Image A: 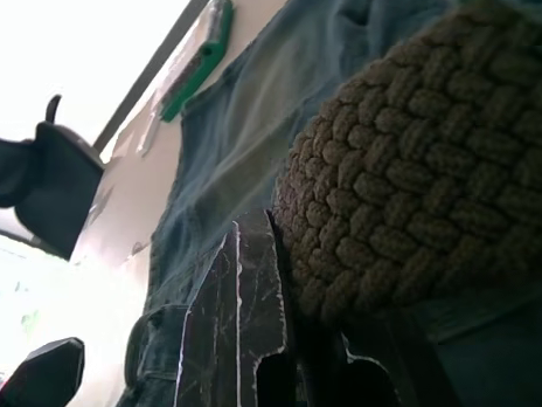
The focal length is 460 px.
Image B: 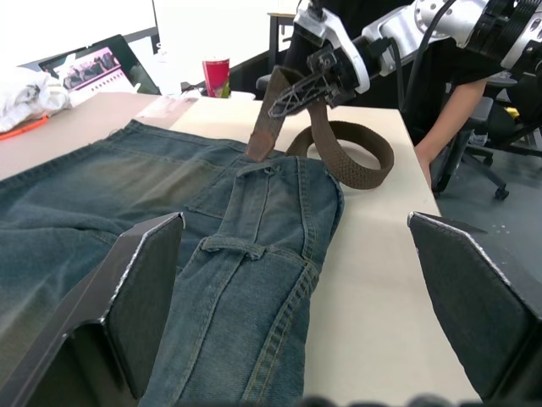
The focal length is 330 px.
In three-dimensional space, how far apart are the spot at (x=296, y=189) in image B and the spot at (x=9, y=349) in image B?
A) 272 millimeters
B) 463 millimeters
A) 272 millimeters
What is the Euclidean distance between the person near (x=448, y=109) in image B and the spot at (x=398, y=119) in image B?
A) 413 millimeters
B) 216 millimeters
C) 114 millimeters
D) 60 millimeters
A) 413 millimeters
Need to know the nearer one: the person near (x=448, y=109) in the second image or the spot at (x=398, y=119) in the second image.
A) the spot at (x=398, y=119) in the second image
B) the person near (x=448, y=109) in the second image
A) the spot at (x=398, y=119) in the second image
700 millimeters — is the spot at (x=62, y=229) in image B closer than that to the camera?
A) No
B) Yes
B) Yes
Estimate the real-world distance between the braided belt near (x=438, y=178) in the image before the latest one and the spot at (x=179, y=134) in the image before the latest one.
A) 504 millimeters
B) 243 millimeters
A) 504 millimeters
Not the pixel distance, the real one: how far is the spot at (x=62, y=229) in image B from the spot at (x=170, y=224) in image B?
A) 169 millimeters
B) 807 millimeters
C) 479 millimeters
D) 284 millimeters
D) 284 millimeters
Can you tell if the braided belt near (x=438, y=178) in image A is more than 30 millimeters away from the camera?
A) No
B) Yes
B) Yes
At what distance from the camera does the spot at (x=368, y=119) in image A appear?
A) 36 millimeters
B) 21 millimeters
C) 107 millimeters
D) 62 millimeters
D) 62 millimeters
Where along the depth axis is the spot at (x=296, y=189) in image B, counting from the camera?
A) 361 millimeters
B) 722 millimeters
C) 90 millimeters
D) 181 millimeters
A) 361 millimeters
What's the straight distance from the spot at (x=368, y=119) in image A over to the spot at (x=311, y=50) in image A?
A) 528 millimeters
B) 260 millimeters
B) 260 millimeters
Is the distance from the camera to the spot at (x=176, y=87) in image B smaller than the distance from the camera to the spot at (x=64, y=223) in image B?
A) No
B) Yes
A) No
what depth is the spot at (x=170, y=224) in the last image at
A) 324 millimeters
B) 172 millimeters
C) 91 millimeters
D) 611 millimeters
C) 91 millimeters
